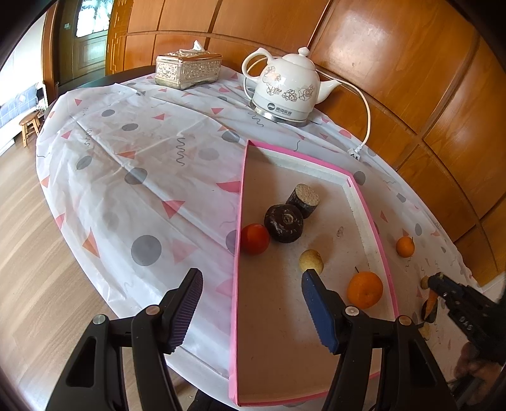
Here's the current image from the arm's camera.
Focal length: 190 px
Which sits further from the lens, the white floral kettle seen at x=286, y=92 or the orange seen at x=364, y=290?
the white floral kettle
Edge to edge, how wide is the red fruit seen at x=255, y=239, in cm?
2.7 centimetres
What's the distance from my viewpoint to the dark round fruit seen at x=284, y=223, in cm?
19.1 centimetres
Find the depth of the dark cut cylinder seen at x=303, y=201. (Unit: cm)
21.3 centimetres
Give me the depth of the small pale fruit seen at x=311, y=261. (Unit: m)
0.176 metres
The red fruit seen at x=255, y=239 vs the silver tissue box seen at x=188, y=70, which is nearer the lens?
the red fruit
